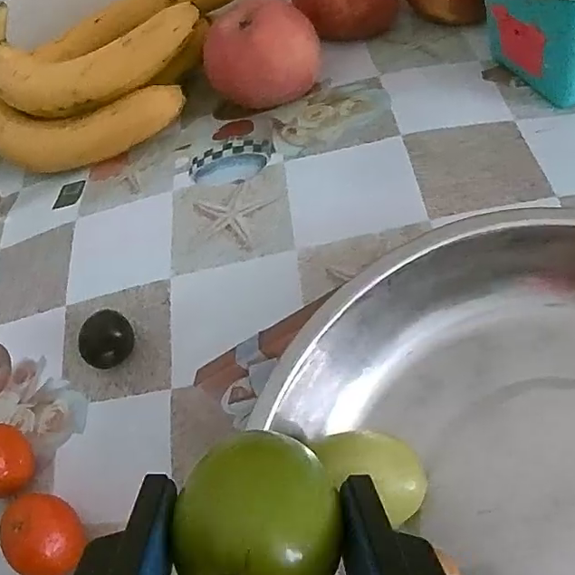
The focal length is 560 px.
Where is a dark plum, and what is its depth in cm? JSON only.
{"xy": [105, 339], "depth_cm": 26.0}
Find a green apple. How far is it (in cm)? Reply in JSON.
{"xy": [258, 527], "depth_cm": 10.0}
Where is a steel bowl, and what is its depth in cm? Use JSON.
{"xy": [571, 305], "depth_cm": 20.9}
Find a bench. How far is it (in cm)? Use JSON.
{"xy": [481, 151], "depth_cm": 26.0}
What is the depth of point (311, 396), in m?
0.212
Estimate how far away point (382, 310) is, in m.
0.216
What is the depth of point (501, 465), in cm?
19.6
